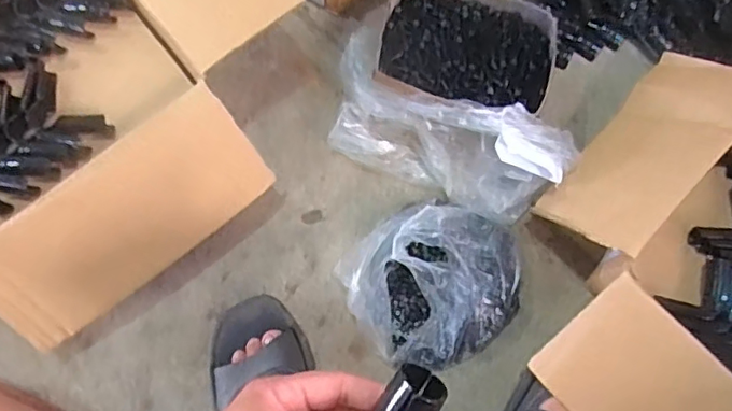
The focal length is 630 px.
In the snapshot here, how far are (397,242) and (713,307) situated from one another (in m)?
0.321

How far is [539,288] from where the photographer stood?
733 millimetres

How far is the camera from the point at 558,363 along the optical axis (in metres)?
0.626

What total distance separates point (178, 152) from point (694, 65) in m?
0.589

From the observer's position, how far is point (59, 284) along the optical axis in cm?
62.4

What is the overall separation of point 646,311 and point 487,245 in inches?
6.95

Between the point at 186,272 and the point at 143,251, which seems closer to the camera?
the point at 143,251

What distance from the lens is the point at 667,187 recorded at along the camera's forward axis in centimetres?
64.5

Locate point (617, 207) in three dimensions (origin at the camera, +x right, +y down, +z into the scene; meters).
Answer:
(0.262, 0.002, 0.659)

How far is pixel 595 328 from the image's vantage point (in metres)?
0.612

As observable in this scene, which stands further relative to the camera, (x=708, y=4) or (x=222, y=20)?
(x=708, y=4)

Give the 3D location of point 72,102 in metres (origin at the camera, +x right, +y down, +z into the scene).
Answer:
(-0.331, -0.116, 0.713)

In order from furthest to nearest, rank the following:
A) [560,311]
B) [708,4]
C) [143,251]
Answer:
1. [708,4]
2. [560,311]
3. [143,251]

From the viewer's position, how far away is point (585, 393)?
0.617 m

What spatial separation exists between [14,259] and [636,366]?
598mm

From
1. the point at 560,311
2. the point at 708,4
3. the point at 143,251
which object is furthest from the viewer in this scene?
the point at 708,4

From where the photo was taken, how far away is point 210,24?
677mm

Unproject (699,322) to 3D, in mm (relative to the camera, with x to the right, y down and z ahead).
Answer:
(321, 112, 609)

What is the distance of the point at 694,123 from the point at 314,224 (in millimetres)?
434

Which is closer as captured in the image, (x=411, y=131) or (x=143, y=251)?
(x=143, y=251)

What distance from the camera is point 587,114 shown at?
0.802 metres

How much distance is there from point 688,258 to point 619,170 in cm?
11.4

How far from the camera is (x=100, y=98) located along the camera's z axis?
71.7cm
